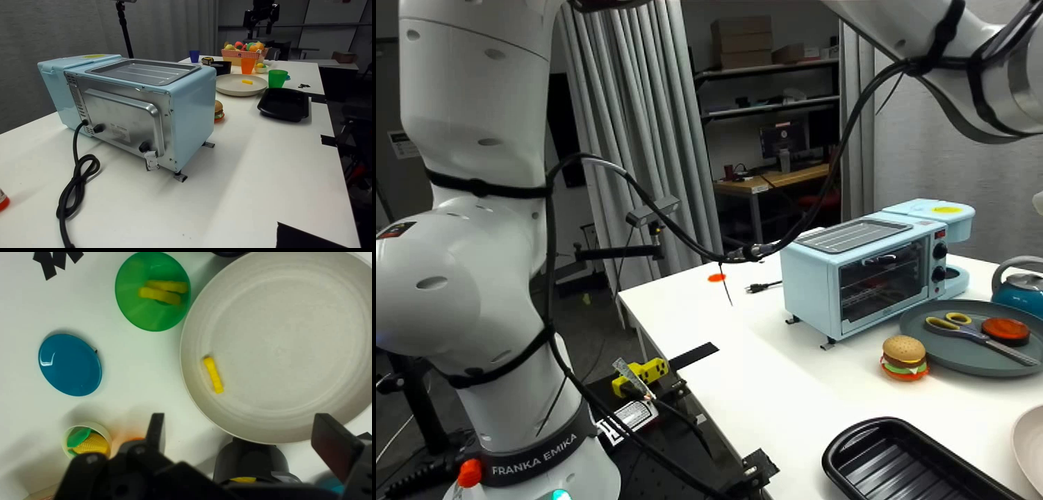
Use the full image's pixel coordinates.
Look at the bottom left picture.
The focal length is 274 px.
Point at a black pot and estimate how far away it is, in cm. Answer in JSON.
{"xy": [250, 457], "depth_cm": 37.3}
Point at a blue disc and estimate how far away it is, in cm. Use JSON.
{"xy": [71, 365], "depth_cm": 40.0}
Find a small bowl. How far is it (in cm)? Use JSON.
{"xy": [101, 429], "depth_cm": 42.3}
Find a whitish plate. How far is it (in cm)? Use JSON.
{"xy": [298, 345], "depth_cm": 34.6}
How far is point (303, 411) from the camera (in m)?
0.38
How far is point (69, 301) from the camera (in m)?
0.37
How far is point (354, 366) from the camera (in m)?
0.35
